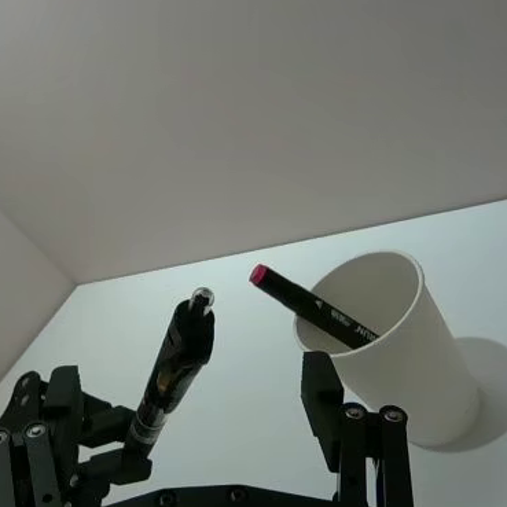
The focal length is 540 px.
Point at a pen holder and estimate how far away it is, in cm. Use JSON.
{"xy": [411, 367], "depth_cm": 31.1}
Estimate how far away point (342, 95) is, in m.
0.500
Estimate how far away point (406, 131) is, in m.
0.489
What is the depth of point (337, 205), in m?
0.595
